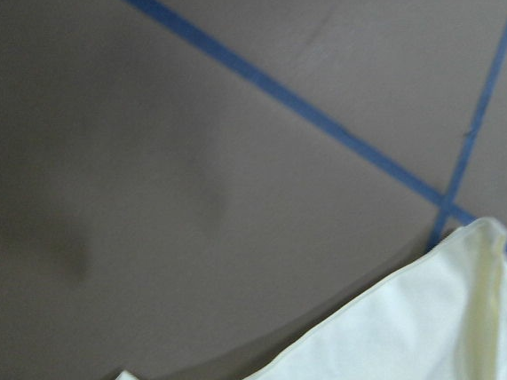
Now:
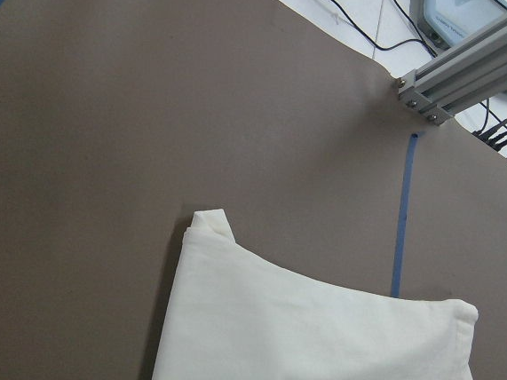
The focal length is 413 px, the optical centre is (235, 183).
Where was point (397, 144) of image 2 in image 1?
out of view
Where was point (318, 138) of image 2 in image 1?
out of view
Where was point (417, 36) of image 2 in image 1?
out of view
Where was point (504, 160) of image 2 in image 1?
out of view
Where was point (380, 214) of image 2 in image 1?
out of view
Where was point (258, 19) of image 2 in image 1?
out of view
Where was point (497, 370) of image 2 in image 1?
out of view
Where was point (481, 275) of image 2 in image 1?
out of view
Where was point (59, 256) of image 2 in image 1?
out of view
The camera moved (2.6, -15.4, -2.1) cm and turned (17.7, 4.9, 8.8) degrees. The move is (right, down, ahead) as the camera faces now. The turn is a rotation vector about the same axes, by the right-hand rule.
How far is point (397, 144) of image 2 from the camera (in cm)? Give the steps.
In image 1: out of view, so can't triangulate
Depth by eye ≈ 44.5 cm
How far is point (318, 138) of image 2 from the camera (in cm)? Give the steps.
In image 1: out of view, so can't triangulate
Depth by eye ≈ 39.6 cm
